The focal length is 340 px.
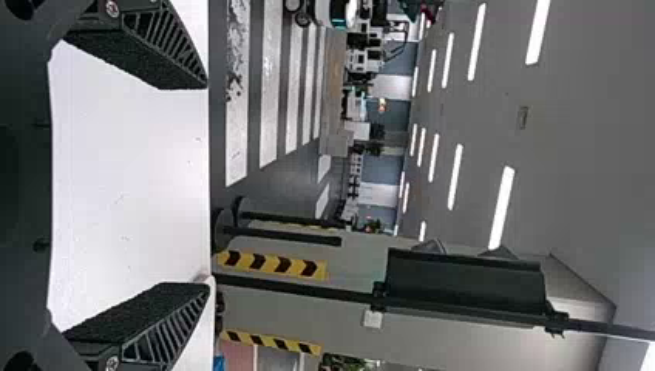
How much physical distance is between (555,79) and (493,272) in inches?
100.09

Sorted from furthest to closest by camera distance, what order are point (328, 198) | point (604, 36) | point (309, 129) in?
point (328, 198)
point (309, 129)
point (604, 36)

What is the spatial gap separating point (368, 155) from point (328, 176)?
5.05 metres

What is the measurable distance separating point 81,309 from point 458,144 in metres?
6.65

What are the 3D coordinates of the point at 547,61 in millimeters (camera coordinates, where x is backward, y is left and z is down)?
(-3354, -2167, -1242)

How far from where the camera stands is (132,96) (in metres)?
0.40

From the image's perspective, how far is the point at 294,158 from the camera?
4.55m

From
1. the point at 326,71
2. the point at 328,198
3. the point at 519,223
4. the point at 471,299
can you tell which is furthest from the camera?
the point at 328,198

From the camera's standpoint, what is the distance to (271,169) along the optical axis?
356.6cm

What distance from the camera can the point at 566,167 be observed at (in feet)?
9.31

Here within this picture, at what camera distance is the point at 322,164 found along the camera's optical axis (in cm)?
728.1

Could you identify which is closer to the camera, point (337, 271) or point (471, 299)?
point (471, 299)

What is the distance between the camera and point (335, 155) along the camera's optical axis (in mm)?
6669

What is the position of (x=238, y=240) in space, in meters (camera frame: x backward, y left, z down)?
(-2.603, 0.730, 0.437)

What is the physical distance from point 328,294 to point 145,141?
1.26 metres

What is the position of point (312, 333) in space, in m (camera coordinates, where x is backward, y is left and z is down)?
(-2.457, 0.147, 1.095)

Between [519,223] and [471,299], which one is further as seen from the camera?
[519,223]

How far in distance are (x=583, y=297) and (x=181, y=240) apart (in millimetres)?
2617

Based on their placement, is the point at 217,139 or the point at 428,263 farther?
the point at 217,139

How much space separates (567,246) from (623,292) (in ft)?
2.09

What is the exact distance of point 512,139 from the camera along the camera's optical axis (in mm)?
3982

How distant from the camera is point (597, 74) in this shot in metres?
2.58

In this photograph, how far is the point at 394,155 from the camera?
13.06m
